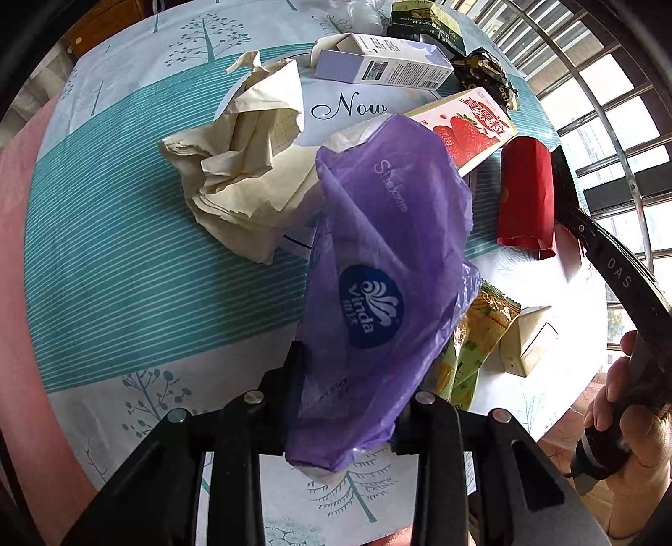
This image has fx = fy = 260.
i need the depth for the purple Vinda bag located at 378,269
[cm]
The depth is 6.6 centimeters.
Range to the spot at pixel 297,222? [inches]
The spot at pixel 297,222 sits about 4.4 inches away.
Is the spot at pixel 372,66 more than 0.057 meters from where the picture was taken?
yes
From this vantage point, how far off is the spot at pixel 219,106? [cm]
I'd say 14.0 centimeters.
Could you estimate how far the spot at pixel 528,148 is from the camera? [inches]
Roughly 5.4 inches from the viewpoint.
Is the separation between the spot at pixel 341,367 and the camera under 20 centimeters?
yes
